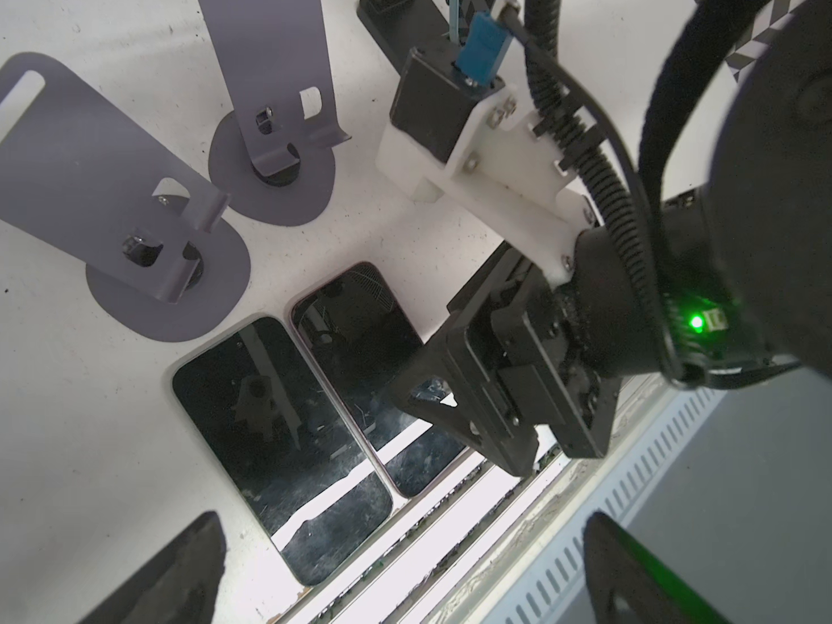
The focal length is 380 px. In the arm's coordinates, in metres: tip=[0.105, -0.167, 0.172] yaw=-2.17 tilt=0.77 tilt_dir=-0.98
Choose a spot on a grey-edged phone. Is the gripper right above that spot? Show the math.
Grey-edged phone: pixel (280, 444)
Going straight down, the gripper lands at: (300, 452)
Gap right in the image ≈ -0.013 m
Gap up in the image ≈ 0.005 m
Image right, in the arm's axes = (cos(yaw), sin(yaw)) = (cos(-2.17), sin(-2.17)) = (-0.564, -0.826)
Image up, in the arm's axes = (-sin(yaw), cos(yaw)) = (0.826, -0.564)
Move = gap right × image right + gap up × image up = -0.013 × (-0.564, -0.826) + 0.005 × (0.826, -0.564) = (0.011, 0.008) m
Target = tip + move = (0.105, -0.167) + (0.011, 0.008) = (0.116, -0.159) m
Distance to move = √(0.011² + 0.008²) = 0.014 m
Lined up (within 0.02 m)? 0.014 < 0.02, so yes
